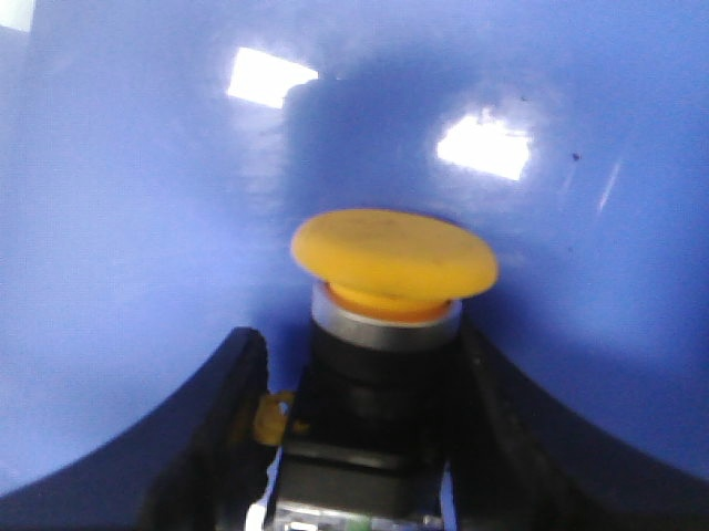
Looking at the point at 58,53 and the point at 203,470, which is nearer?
the point at 203,470

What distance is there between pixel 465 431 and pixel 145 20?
0.097 m

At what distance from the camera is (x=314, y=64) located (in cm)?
11.0

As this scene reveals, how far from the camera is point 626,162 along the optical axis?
0.109 meters

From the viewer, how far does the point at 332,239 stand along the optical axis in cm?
10.2

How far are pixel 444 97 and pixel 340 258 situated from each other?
39mm

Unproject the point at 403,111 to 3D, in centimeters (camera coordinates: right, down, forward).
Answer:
(1.0, -2.7, 11.0)

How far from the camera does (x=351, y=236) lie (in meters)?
0.103

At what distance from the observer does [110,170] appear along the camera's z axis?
4.64 inches

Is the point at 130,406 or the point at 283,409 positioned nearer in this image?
the point at 283,409

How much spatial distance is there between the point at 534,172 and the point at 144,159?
8.1cm

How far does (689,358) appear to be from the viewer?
0.119m

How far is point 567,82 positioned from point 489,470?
0.077 metres

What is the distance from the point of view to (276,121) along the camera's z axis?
0.113 m

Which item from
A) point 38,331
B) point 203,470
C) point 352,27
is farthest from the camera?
point 38,331

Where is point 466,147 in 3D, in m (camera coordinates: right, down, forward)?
(0.023, -0.019, 0.111)

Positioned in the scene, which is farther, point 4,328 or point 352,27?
point 4,328

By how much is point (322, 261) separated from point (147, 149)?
1.88 inches

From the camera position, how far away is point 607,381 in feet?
0.397

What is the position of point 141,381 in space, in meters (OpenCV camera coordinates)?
(-0.050, 0.032, 0.129)

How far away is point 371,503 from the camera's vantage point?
93 mm

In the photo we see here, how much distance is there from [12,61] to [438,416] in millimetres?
107

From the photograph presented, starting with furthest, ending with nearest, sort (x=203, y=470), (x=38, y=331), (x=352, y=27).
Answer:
1. (x=38, y=331)
2. (x=352, y=27)
3. (x=203, y=470)
